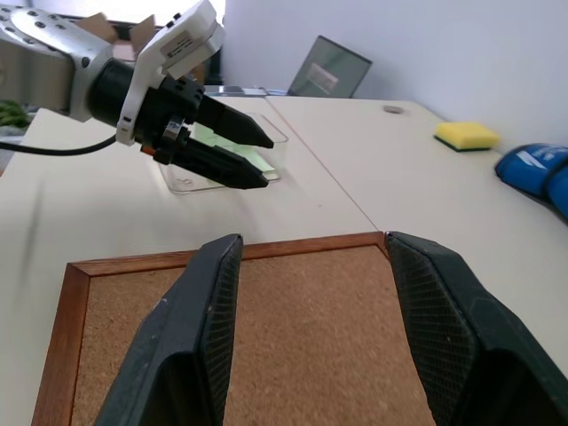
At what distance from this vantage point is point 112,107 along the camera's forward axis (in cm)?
24.7

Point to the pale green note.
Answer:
(207, 136)

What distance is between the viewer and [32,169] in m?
0.383

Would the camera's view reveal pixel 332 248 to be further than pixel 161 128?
Yes

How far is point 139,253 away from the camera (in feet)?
0.974

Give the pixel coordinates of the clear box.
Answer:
[192,183]

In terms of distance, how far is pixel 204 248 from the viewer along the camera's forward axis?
84mm

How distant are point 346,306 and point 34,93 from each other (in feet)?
0.897

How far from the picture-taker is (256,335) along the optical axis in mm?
241

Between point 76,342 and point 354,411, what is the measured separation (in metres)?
0.179

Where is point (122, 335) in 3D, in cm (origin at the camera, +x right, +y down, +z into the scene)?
(-10.4, 8.0, 22.6)

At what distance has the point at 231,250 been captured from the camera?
0.276 feet

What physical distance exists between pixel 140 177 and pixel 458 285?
15.25 inches

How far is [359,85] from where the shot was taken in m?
1.043

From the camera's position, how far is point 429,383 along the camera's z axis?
75 mm

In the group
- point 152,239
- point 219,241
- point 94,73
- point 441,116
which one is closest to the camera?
point 219,241

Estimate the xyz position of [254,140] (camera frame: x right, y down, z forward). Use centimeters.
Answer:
(-2.5, -6.9, 32.8)

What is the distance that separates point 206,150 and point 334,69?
35.69 inches

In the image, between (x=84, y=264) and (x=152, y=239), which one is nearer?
(x=84, y=264)
